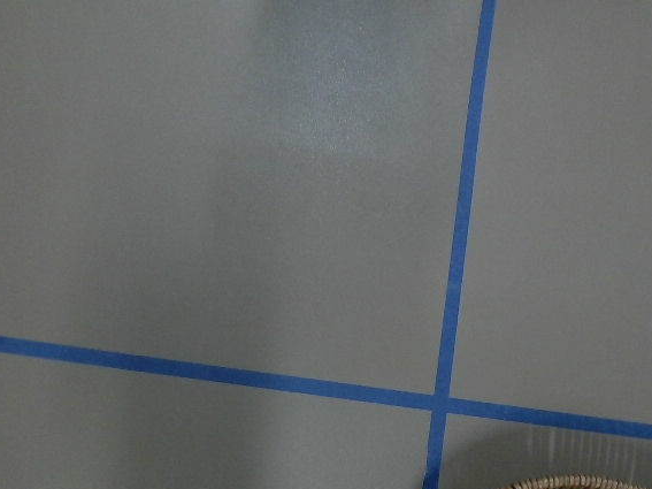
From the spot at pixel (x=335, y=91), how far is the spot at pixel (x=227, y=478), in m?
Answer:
0.26 metres
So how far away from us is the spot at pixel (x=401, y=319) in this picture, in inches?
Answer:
14 inches
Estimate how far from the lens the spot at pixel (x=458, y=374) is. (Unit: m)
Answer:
0.35 metres
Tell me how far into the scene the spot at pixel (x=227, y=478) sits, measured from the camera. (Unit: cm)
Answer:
33 centimetres
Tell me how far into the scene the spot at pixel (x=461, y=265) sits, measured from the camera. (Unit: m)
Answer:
0.36 metres
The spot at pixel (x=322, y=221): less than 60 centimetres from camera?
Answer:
Yes
